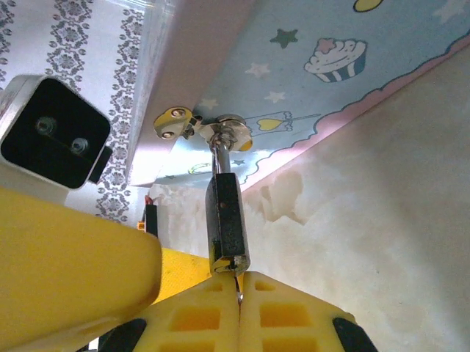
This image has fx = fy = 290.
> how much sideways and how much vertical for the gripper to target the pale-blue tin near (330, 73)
Slide 0.027 m right and 0.064 m up.
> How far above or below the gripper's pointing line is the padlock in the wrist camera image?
Approximately 0.021 m up.
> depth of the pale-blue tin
0.083 m.
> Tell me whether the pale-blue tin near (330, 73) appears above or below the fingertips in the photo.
The pale-blue tin near (330, 73) appears above the fingertips in the photo.
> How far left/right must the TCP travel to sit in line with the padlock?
Something like 0.004 m left.
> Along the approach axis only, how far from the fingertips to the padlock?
0.008 m in the pointing direction.
